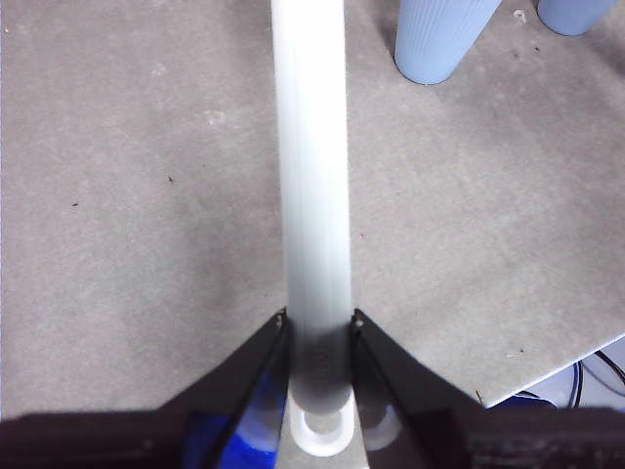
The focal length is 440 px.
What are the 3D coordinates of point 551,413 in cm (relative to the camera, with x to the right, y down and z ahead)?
(3.0, 2.3, 5.7)

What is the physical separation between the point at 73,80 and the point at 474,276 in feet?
1.204

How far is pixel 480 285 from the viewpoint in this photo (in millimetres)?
334

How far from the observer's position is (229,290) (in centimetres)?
32.0

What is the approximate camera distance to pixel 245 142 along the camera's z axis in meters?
0.366

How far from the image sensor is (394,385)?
86mm

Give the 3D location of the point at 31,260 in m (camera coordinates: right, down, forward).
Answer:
(-0.207, 0.018, 0.320)

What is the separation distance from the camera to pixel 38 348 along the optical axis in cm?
29.8

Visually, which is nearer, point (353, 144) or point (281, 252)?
point (281, 252)

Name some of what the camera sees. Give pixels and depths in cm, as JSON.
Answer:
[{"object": "brush", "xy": [311, 175], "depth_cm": 11.2}]

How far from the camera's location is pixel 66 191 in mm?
341

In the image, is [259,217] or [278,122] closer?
[278,122]

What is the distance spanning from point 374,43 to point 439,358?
0.939ft

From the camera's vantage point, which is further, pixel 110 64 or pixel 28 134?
pixel 110 64

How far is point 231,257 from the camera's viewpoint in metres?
0.329

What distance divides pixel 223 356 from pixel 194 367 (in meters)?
0.020

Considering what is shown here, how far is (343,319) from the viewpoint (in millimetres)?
118

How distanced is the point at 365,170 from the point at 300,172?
10.17 inches
